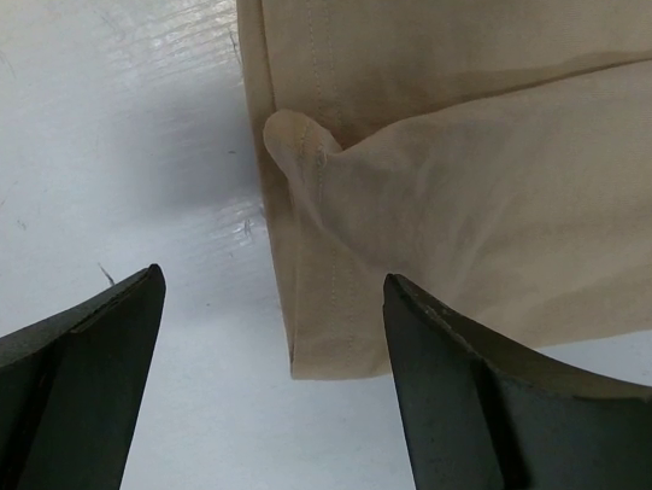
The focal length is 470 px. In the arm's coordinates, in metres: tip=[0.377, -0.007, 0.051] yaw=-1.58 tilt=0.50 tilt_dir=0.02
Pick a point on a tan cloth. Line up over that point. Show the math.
Tan cloth: at (371, 30)
Going straight down, the gripper lands at: (278, 235)
Offset right in the image ≈ 0.030 m
Offset up in the image ≈ 0.074 m
Image right, in the arm's axes = (cos(yaw), sin(yaw)) = (cos(-1.58), sin(-1.58)) = (-0.009, -1.000)
Image up, in the arm's axes = (-sin(yaw), cos(yaw)) = (1.000, -0.009)
Move = offset right × image right + offset up × image up = 0.030 × (-0.009, -1.000) + 0.074 × (1.000, -0.009) = (0.074, -0.031) m
Target = tip + move = (0.377, -0.007) + (0.074, -0.031) = (0.451, -0.038) m
Distance to move = √(0.074² + (-0.031)²) = 0.080 m
Lined up to begin with (within 0.02 m)? 0.080 ≥ 0.02, so no
